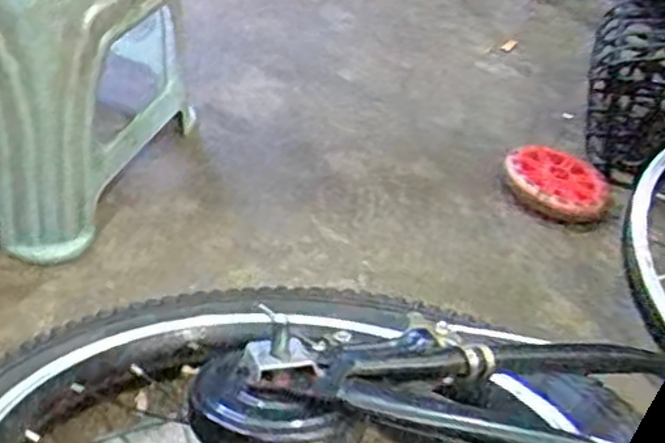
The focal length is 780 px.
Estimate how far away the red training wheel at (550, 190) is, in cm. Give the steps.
Endpoints: (503, 160), (609, 205)
Real size ≈ 11.7 cm
Size in the image = √((609 - 503)² + (205 - 160)²) = 115 px
Depth = focal length × real size / size in the image = 780 × 11.7 / 115 = 79.4 cm
